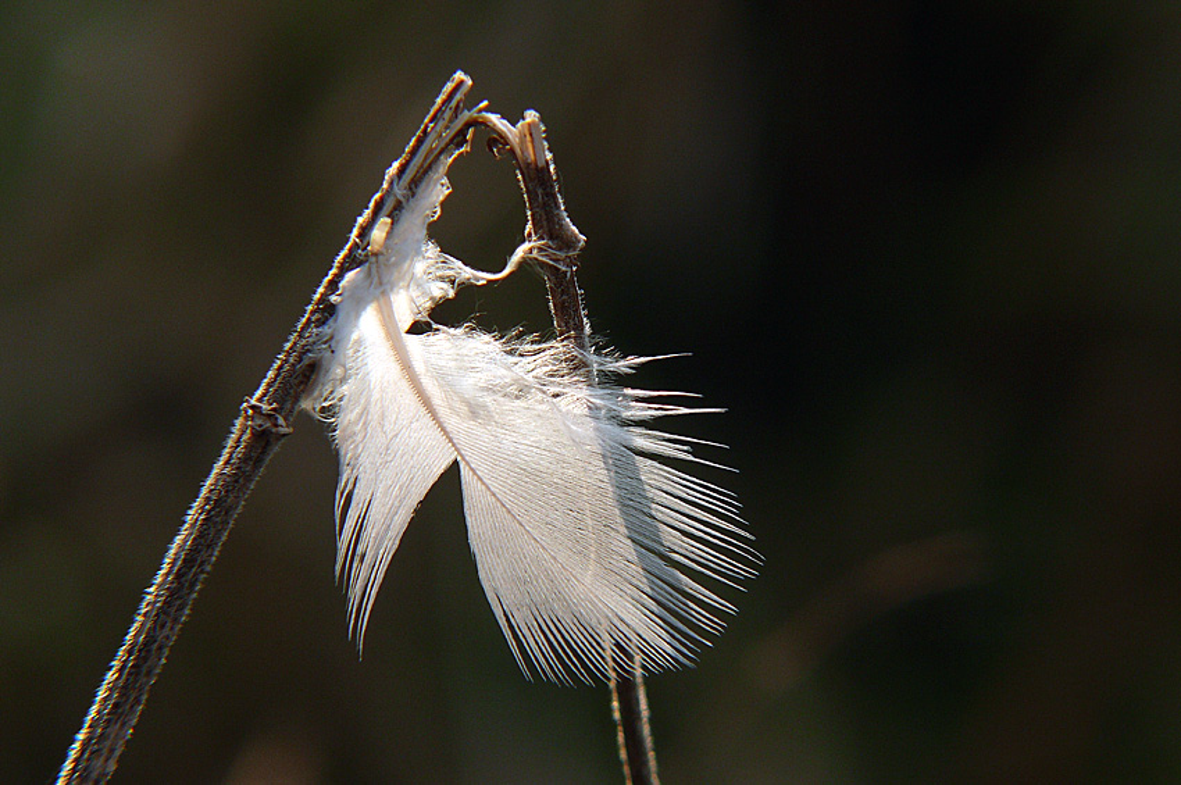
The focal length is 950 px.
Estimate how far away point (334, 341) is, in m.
0.071
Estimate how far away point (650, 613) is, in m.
0.075
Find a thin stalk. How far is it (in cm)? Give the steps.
Pixel: (246, 463)
Opposite edges: (68, 780), (463, 74)
Span in pixels = √((463 - 68)² + (780 - 74)²) = 809 px
Actual span ≈ 5.9 cm
Distance = focal length · actual span / span in pixels = 950 · 5.9 / 809 = 6.9 cm
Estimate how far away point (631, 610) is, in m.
0.075
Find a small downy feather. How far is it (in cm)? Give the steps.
Pixel: (517, 470)
Opposite edges: (338, 299), (700, 641)
Span in pixels = √((700 - 338)² + (641 - 299)²) = 498 px
Actual span ≈ 4.0 cm
Distance = focal length · actual span / span in pixels = 950 · 4.0 / 498 = 7.6 cm
